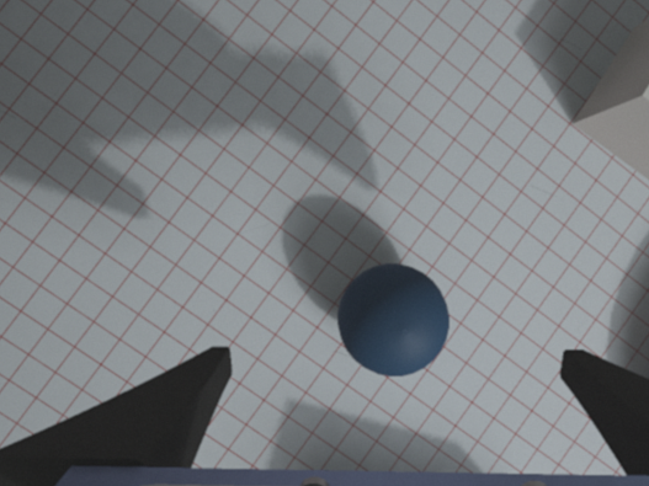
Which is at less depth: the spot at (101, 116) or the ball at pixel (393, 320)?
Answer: The ball at pixel (393, 320).
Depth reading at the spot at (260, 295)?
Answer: 17.2 cm.
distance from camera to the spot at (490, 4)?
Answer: 17.2 cm.
